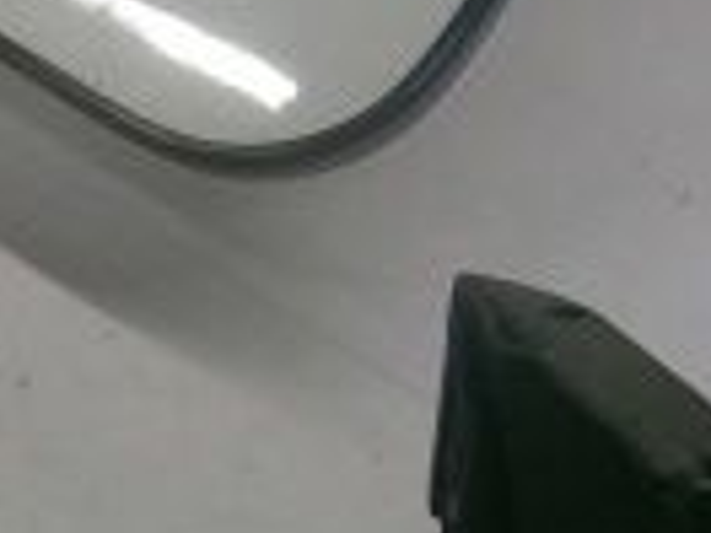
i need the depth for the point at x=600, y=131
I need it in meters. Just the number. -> 0.236
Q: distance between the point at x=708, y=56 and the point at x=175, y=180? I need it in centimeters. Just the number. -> 11.8
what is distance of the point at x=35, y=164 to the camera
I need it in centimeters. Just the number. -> 19.4
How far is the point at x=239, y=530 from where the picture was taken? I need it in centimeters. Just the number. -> 15.8
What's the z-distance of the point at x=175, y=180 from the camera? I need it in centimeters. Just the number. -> 20.0
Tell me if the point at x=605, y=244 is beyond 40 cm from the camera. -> Nope.
